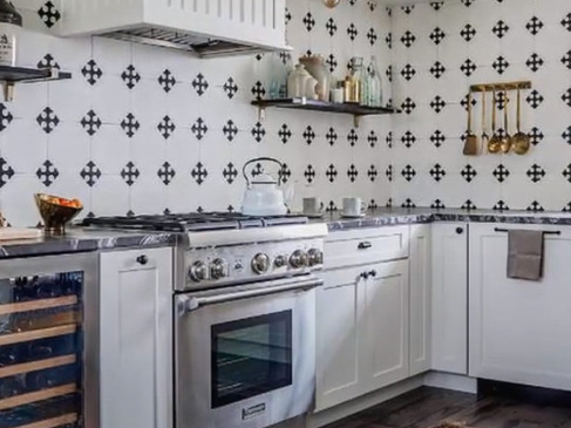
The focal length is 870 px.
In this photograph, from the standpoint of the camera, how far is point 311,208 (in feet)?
13.9

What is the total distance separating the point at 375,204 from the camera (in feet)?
16.9

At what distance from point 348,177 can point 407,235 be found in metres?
0.77

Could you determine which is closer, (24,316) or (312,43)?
(24,316)

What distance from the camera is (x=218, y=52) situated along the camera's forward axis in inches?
147

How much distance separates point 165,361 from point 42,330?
1.63ft

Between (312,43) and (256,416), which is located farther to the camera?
(312,43)

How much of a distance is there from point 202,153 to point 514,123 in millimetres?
1903

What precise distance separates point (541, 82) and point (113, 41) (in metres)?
2.44

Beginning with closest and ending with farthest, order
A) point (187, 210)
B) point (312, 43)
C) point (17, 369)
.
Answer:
point (17, 369) < point (187, 210) < point (312, 43)

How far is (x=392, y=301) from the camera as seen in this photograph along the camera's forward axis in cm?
414

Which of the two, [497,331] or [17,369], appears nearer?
[17,369]

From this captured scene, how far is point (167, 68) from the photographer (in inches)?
145

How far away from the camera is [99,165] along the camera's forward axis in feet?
11.1

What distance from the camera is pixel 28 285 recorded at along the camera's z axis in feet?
8.11

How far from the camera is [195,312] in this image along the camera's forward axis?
9.67ft

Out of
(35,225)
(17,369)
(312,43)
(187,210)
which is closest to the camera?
(17,369)

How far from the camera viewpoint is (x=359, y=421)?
3880 millimetres

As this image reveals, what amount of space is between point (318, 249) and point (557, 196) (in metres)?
1.80

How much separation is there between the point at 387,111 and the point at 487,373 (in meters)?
1.50

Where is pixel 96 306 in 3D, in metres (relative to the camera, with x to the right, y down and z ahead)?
(-0.58, 0.28, 2.64)

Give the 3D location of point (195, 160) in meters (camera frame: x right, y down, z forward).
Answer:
(-0.40, -0.24, 3.84)

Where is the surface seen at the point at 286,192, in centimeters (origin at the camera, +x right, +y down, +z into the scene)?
(0, -9, 390)
